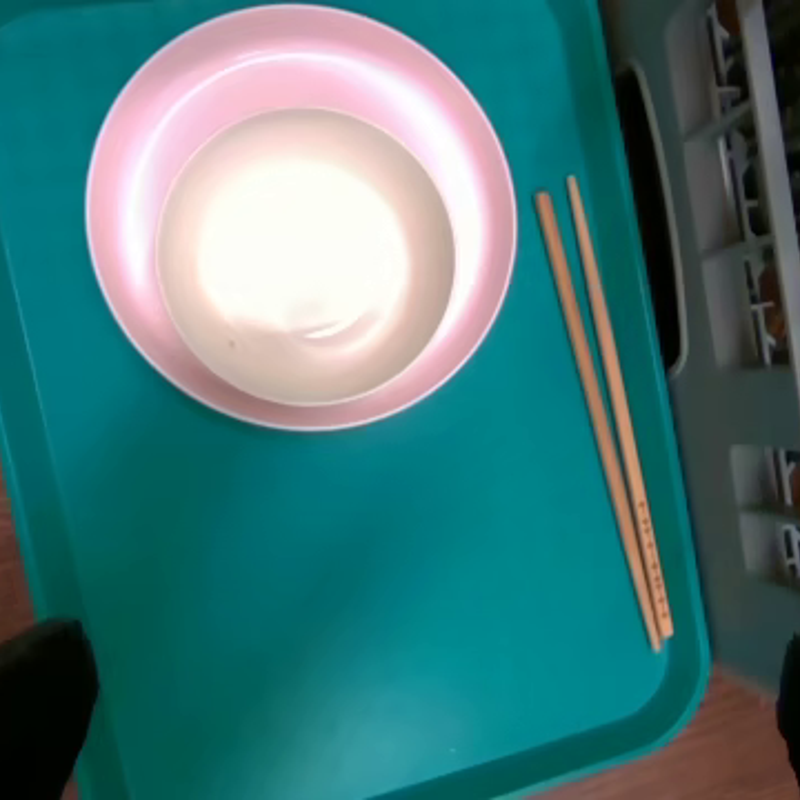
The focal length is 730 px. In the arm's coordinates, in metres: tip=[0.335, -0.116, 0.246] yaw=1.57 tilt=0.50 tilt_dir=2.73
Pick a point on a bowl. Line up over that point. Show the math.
Bowl: at (276, 65)
Going straight down, the gripper lands at: (322, 472)
Offset right in the image ≈ -0.023 m
Offset up in the image ≈ 0.185 m
Image right, in the arm's axes = (cos(yaw), sin(yaw)) = (cos(1.57), sin(1.57)) = (0.001, 1.000)
Image up, in the arm's axes = (-sin(yaw), cos(yaw)) = (-1.000, 0.001)
Move = offset right × image right + offset up × image up = -0.023 × (0.001, 1.000) + 0.185 × (-1.000, 0.001) = (-0.185, -0.023) m
New position = tip + move = (0.335, -0.116) + (-0.185, -0.023) = (0.150, -0.139) m
Length of the move = √((-0.185)² + (-0.023)²) = 0.186 m
Lined up before moving (within 0.02 m)? 0.186 ≥ 0.02, so no
